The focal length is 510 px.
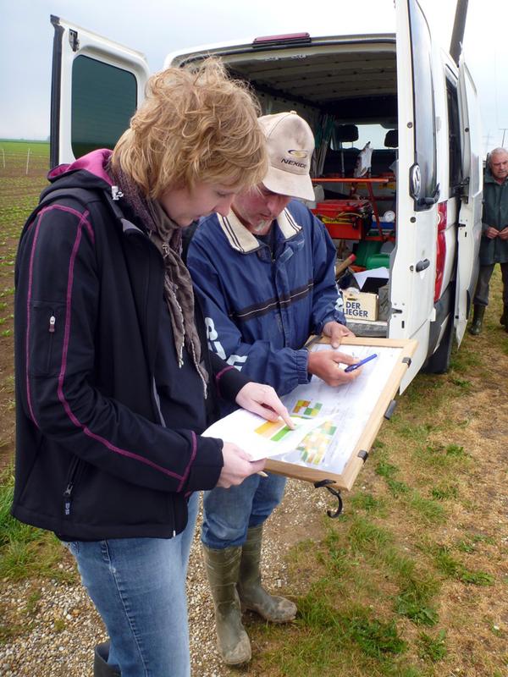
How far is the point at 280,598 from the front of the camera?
215 centimetres

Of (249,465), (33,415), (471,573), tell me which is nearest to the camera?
(33,415)

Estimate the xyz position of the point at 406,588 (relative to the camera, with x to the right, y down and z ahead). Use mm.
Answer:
(684, 1119, 2266)

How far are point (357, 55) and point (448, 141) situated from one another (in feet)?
4.77

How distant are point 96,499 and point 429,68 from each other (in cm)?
281

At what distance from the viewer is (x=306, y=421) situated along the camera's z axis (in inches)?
57.0

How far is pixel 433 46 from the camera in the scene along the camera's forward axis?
2918 mm

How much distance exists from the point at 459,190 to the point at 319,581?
289 cm

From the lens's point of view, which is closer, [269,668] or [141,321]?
[141,321]

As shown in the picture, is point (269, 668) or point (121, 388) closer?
point (121, 388)

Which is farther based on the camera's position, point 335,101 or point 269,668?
point 335,101

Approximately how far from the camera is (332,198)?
19.0 feet

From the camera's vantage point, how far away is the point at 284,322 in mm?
1768

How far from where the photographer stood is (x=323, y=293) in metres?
2.01

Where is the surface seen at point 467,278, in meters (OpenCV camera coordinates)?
(1.76, -0.49, 4.18)

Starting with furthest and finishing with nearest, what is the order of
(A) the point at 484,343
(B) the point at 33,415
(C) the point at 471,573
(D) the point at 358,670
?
1. (A) the point at 484,343
2. (C) the point at 471,573
3. (D) the point at 358,670
4. (B) the point at 33,415

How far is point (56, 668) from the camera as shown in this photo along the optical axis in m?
1.95

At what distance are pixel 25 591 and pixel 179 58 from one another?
3170 mm

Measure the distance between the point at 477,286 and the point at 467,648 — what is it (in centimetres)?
469

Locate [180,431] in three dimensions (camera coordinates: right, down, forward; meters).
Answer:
(-0.15, 0.19, 1.06)

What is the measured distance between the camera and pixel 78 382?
0.91m

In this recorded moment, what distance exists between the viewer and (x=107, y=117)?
9.62 ft

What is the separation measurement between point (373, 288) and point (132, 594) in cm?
350
